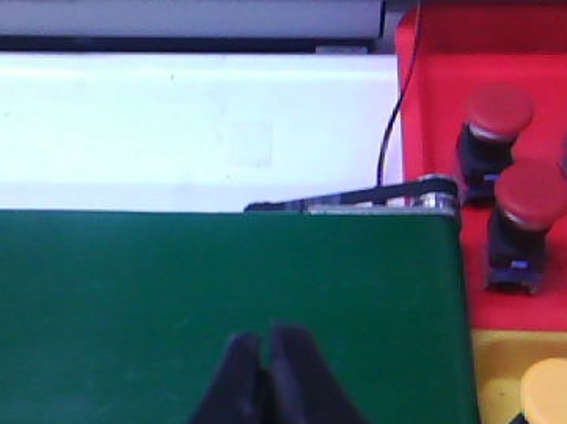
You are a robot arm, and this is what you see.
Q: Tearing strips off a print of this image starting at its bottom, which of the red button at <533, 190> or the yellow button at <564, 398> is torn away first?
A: The yellow button
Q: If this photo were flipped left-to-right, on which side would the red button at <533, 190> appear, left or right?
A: Left
